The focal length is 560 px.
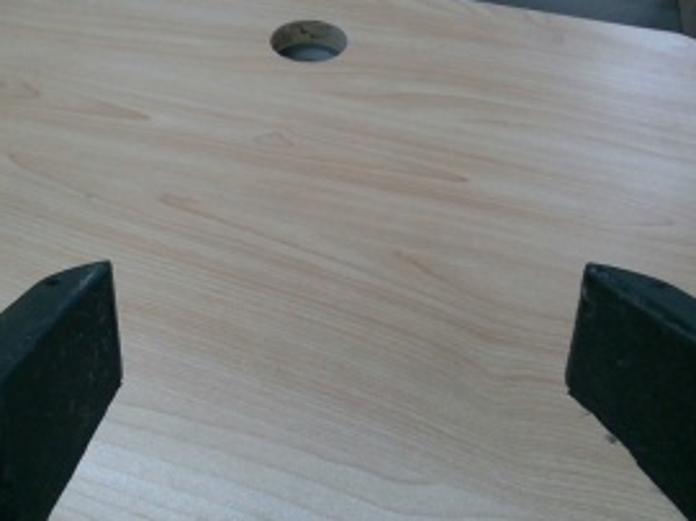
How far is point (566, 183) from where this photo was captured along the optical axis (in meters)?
0.293

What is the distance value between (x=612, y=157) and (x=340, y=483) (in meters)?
0.225

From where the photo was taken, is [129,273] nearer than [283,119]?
Yes

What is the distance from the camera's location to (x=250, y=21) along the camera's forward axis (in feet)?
1.212

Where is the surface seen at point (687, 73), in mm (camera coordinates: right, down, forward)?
(207, -116, 361)

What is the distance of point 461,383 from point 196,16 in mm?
300

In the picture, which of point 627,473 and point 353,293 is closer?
point 627,473

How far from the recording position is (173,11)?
374 mm

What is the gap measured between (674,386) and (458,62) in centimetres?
30.8

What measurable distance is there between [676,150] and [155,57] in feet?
1.002

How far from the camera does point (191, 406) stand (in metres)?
0.206

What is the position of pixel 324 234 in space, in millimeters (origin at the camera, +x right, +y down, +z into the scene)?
(-11, -12, 262)

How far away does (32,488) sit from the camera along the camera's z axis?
0.218 feet

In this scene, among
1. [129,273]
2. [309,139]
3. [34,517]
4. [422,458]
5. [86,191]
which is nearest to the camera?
[34,517]

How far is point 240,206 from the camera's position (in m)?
0.268

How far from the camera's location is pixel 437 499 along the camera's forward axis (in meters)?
0.195

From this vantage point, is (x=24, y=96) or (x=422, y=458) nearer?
(x=422, y=458)

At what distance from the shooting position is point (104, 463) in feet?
0.627

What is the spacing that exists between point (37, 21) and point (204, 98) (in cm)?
15.0

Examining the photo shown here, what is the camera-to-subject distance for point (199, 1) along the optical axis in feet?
1.257

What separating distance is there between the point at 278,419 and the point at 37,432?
0.473 feet

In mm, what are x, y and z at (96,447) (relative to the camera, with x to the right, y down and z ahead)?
(-91, 68, 194)

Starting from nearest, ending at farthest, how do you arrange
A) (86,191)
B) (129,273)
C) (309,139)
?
(129,273)
(86,191)
(309,139)
